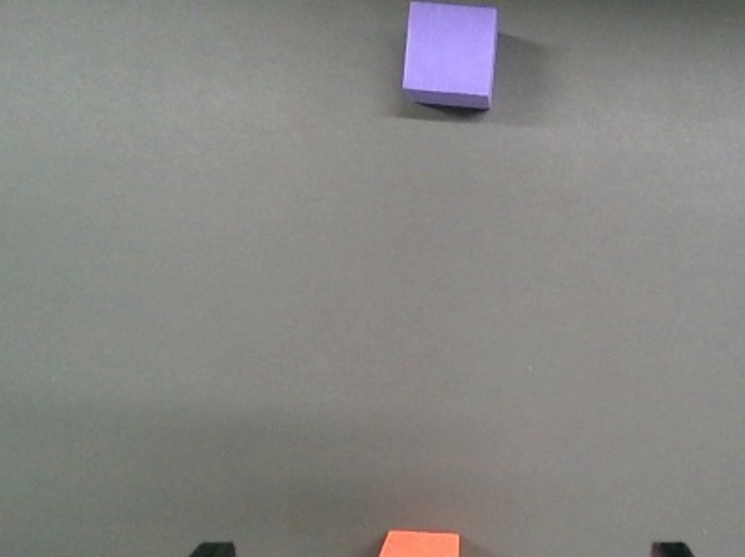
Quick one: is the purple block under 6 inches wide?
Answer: yep
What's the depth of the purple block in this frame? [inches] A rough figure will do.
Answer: roughly 20 inches
